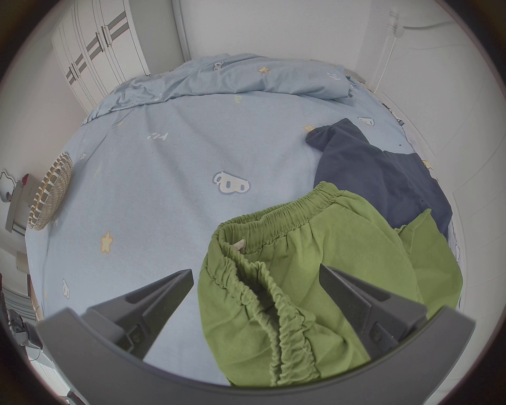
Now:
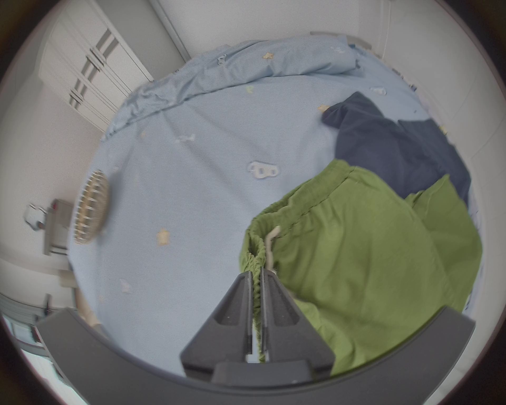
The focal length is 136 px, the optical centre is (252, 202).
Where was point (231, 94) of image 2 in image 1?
[217, 100]
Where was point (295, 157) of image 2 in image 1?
[270, 174]
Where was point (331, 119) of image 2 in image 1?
[316, 140]
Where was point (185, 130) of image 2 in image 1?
[160, 128]
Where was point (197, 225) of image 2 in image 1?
[144, 237]
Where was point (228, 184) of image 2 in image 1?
[187, 193]
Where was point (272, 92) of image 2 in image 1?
[259, 106]
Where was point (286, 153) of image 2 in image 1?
[260, 168]
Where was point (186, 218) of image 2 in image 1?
[133, 226]
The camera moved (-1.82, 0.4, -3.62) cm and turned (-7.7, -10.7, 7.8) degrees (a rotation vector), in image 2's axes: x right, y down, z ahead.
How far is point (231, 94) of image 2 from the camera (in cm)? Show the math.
In image 1: (217, 100)
Lens distortion: too large to triangulate
Depth ≈ 32.8 cm
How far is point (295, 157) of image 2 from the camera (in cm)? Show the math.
In image 1: (270, 174)
Lens distortion: small
Without the rotation = (270, 174) rotated by (7.7, 10.7, -7.8) degrees = (292, 148)
Disparity in y = 148 − 157 = -9 px, too small to triangulate
Depth ≈ 21.7 cm
